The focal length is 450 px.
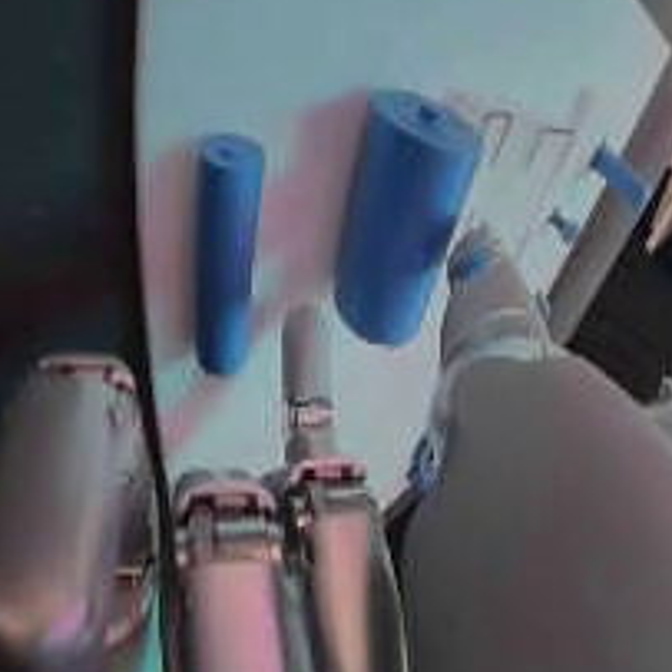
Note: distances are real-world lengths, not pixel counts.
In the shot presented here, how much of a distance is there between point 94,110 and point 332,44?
5.8 centimetres

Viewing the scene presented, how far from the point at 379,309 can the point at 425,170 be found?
0.041 meters

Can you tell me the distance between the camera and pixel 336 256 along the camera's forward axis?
15.5 centimetres

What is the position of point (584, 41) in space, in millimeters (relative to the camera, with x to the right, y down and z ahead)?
(116, -122, 185)

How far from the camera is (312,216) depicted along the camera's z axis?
0.450 ft

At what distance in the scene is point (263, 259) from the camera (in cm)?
13.3

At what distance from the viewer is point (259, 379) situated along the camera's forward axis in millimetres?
162

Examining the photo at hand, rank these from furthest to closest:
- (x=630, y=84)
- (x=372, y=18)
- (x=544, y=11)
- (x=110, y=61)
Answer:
1. (x=630, y=84)
2. (x=544, y=11)
3. (x=372, y=18)
4. (x=110, y=61)

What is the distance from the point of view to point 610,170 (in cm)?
25.0

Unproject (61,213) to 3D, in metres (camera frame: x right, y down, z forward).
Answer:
(-0.058, -0.022, 0.085)

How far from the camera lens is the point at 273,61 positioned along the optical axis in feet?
0.326

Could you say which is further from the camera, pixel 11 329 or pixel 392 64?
pixel 392 64

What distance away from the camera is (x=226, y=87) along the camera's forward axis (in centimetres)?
9.5

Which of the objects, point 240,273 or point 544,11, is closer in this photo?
point 240,273

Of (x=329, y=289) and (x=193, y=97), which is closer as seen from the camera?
(x=193, y=97)

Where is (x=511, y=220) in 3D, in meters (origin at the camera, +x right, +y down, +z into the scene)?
(0.082, -0.046, 0.202)

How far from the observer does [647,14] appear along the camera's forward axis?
215 mm

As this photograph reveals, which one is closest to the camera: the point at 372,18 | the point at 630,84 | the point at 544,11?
the point at 372,18

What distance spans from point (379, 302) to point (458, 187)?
0.127 ft

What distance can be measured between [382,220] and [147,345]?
0.071 metres

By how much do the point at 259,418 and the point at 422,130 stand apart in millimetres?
106

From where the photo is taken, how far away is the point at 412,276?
135mm

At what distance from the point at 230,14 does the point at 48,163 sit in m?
0.043
